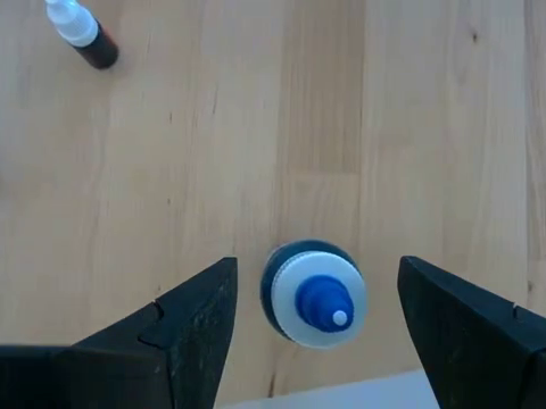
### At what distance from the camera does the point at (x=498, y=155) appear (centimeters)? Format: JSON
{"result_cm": 20.8}

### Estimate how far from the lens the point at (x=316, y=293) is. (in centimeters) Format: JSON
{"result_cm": 9.9}

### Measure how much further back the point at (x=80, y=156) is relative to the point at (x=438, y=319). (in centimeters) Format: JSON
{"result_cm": 12.1}

